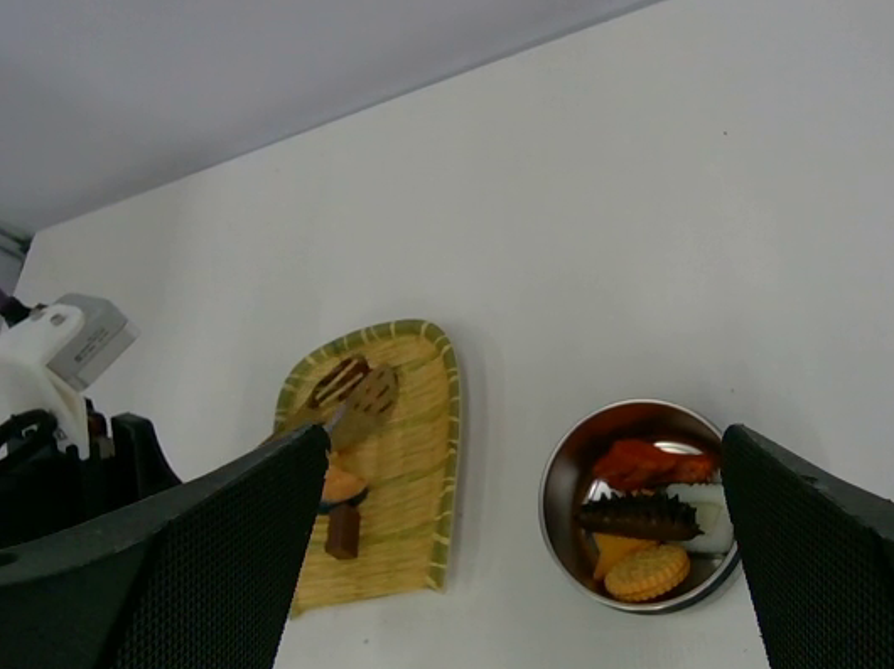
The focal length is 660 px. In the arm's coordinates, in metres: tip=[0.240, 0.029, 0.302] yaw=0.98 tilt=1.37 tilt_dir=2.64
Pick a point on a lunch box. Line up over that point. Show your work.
Lunch box: pixel (554, 497)
Spot straight below the gripper: (702, 582)
Error right in the picture ~ -0.082 m
Error up in the picture ~ 0.052 m
Picture right, in the arm's axes = (cos(yaw), sin(yaw)) = (cos(0.98), sin(0.98)) = (0.557, 0.830)
Picture up, in the arm's axes = (-sin(yaw), cos(yaw)) = (-0.830, 0.557)
Move = error right * picture right + error up * picture up = -0.082 * (0.557, 0.830) + 0.052 * (-0.830, 0.557) = (-0.089, -0.039) m
New position = tip + move = (0.240, 0.029) + (-0.089, -0.039) = (0.151, -0.010) m
Distance to move = sqrt((-0.089)**2 + (-0.039)**2) = 0.097 m
Already lined up (within 0.02 m)? 0.097 >= 0.02, so no
